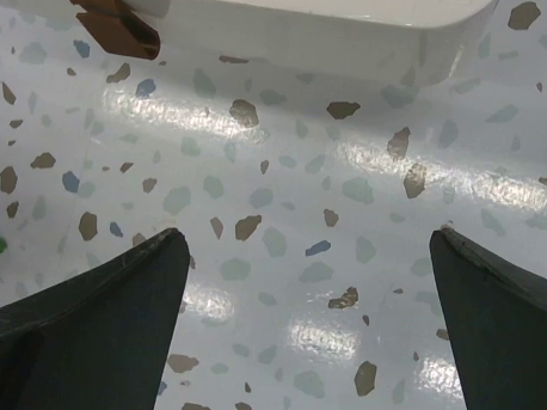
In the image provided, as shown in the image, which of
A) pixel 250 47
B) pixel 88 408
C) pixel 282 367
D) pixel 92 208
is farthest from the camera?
pixel 92 208

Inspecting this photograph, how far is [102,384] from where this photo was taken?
0.10 metres

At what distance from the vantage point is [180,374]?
307 mm

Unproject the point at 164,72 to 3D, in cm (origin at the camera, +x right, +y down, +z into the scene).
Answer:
(-7.1, -8.7, 31.1)

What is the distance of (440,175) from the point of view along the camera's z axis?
265 mm

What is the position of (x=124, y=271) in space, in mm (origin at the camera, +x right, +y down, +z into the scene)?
(-33, 15, 109)

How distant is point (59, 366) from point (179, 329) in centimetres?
23.4

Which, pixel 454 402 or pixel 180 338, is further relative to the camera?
pixel 180 338

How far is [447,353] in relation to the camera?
0.867 feet

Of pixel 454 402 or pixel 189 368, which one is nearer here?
pixel 454 402

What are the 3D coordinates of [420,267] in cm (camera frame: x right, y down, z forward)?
(8.6, 3.6, 26.8)

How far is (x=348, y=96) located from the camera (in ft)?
0.92

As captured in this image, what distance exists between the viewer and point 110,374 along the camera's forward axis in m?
0.10

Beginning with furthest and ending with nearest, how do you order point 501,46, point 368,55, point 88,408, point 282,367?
point 282,367 → point 501,46 → point 368,55 → point 88,408

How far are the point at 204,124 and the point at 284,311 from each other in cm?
12.7

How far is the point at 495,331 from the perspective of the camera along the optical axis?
0.10 meters

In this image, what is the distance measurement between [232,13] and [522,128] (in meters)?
0.18

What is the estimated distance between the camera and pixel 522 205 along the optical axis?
253 mm

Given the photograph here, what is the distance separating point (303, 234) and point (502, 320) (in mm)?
194

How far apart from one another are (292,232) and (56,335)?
21.3 cm

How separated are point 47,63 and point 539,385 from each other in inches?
13.81

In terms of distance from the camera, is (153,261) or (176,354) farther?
(176,354)

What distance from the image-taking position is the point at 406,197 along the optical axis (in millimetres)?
270
